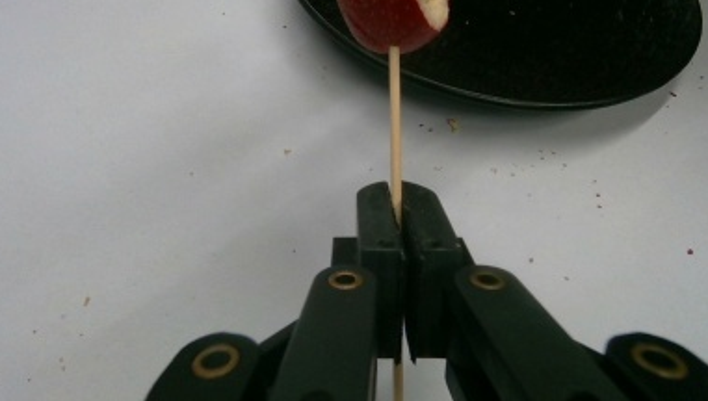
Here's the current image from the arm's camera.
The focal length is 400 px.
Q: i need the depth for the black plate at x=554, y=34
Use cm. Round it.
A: 20 cm.
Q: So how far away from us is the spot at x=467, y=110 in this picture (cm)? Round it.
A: The spot at x=467, y=110 sits about 18 cm away.
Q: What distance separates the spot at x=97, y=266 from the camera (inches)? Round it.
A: 5 in.
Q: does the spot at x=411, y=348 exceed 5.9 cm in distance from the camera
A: Yes.
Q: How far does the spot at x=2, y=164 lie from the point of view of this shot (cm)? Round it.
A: It's roughly 15 cm from the lens.
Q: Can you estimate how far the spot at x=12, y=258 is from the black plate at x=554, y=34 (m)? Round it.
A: About 0.24 m.
